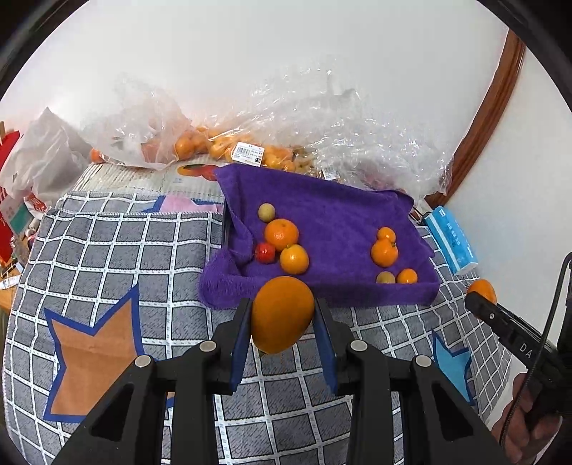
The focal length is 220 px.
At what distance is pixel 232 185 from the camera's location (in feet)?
0.912

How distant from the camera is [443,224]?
39.3cm

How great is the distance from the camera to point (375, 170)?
0.386m

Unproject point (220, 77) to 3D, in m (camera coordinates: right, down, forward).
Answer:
(-0.119, -0.328, 0.317)

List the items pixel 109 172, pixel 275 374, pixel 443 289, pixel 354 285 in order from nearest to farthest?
1. pixel 275 374
2. pixel 354 285
3. pixel 109 172
4. pixel 443 289

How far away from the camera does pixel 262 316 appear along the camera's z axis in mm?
98

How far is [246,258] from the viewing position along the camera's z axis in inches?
9.35

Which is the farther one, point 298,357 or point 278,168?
point 278,168

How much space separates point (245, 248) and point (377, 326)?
0.190 m

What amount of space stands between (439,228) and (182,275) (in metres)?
0.503

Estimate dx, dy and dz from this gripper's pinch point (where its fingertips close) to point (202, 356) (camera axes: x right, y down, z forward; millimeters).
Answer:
(-28, 3, -63)

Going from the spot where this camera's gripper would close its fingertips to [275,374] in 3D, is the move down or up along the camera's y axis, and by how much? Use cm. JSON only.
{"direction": "down", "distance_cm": 8.3}

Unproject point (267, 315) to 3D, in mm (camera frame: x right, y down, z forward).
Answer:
(-7, 31, 98)

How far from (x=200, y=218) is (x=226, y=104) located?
26.0cm

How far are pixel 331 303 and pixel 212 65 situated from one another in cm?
45.2

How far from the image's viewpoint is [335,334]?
83 mm

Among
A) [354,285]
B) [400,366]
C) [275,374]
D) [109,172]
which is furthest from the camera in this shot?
[109,172]

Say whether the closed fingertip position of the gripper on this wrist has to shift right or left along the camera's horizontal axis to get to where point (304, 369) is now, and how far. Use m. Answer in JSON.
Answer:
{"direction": "right", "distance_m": 0.022}

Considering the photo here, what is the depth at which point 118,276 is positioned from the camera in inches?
7.45

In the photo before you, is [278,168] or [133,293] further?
[278,168]

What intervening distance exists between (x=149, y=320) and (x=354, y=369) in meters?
0.187

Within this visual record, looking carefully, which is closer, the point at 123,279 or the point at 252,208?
the point at 123,279

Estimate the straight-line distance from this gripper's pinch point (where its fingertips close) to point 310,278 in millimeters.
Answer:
133

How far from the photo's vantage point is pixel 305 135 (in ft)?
1.250

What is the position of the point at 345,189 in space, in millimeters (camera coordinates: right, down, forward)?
(114, -105, 372)

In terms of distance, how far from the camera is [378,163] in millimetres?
370

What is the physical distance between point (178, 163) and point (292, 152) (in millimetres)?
215
